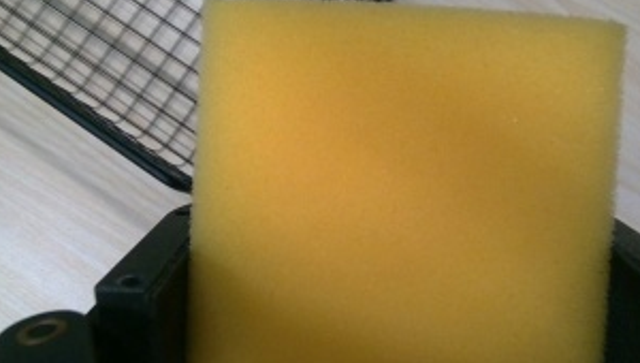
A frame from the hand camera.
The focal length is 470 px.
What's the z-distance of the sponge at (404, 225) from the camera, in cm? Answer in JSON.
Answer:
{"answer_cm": 6.7}
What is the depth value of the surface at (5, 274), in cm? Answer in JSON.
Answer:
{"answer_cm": 22.4}
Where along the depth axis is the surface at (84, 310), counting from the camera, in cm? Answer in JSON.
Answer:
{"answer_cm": 22.0}
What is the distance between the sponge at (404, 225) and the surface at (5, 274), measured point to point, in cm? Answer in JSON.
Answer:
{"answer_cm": 22.9}
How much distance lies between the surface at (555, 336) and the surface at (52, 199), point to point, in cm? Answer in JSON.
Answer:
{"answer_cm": 23.1}
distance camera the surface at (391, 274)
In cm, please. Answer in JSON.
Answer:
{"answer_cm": 6.7}
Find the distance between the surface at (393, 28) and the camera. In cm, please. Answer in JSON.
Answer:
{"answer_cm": 6.6}
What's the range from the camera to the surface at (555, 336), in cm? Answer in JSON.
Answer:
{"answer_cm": 6.8}
